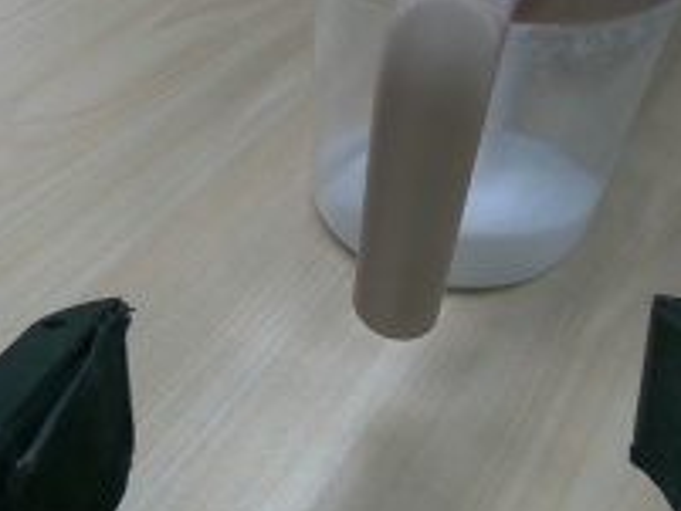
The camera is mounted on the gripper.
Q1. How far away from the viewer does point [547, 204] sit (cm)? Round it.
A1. Around 17 centimetres.

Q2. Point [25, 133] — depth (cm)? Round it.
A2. Around 23 centimetres.

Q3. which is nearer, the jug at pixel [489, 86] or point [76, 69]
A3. The jug at pixel [489, 86].

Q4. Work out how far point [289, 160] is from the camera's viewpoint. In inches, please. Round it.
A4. Around 9 inches.

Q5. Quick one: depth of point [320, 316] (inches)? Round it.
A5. Around 7 inches.

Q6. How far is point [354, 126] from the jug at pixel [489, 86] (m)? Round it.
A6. Around 0.06 metres.

